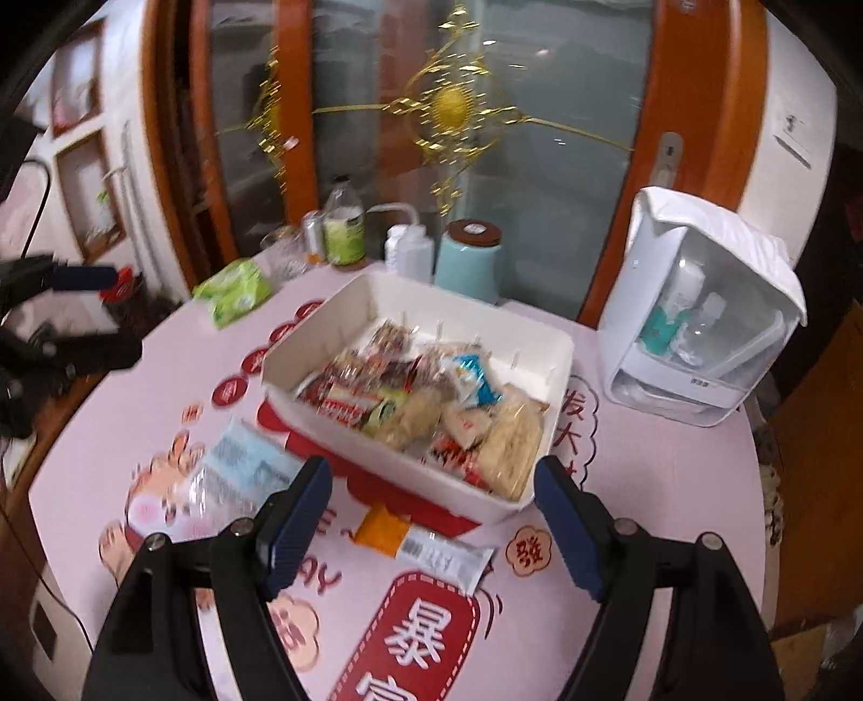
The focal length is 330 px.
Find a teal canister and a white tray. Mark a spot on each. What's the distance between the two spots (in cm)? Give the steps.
Teal canister: pixel (468, 254), depth ≈ 46.6 cm
White tray: pixel (532, 354), depth ≈ 43.2 cm
Gap in the image plane ≈ 17.1 cm
Depth gap = 46.6 − 43.2 = 3.4 cm
Distance = √(gap in the image plane² + depth gap²) = √(17.1² + 3.4²) = 17.4 cm
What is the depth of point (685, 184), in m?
0.32
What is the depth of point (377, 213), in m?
0.62
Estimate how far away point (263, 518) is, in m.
0.08
